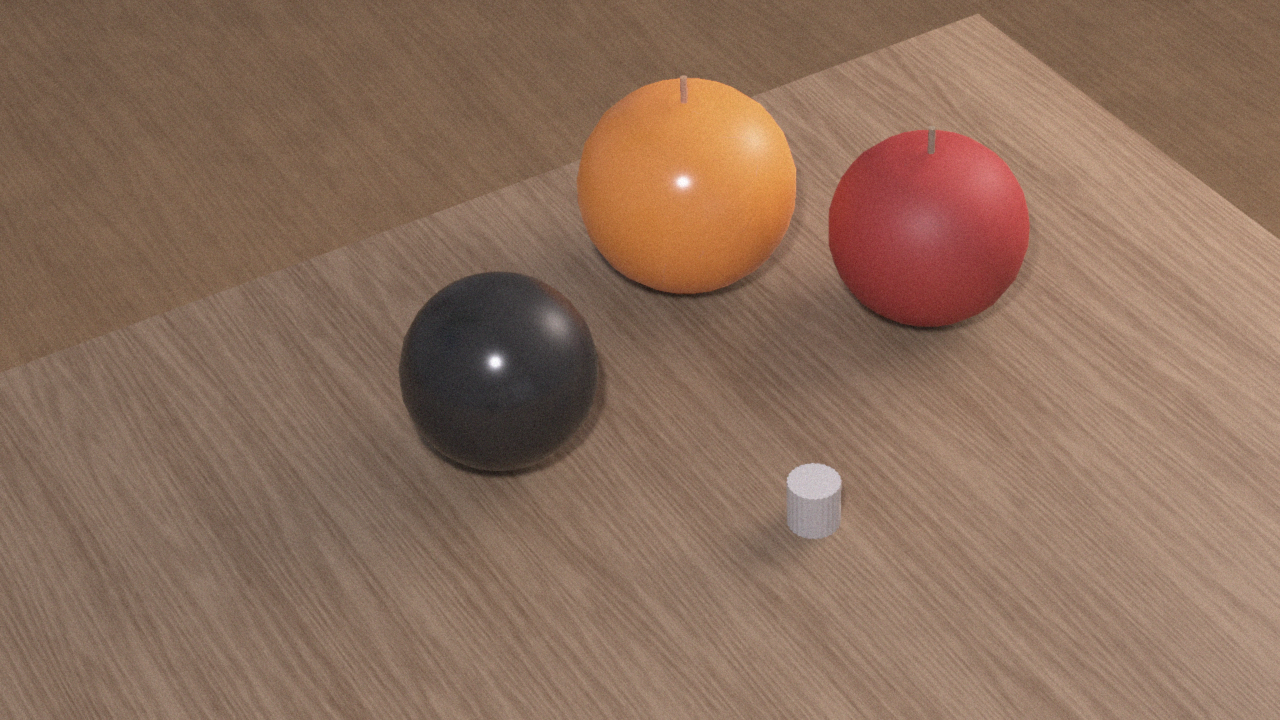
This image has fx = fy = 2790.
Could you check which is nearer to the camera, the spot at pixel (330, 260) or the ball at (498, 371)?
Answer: the ball at (498, 371)
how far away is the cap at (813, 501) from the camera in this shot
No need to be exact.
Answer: ~90 centimeters
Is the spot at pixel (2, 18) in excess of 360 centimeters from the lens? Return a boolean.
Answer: false
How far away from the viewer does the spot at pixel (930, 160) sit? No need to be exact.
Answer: ~96 centimeters
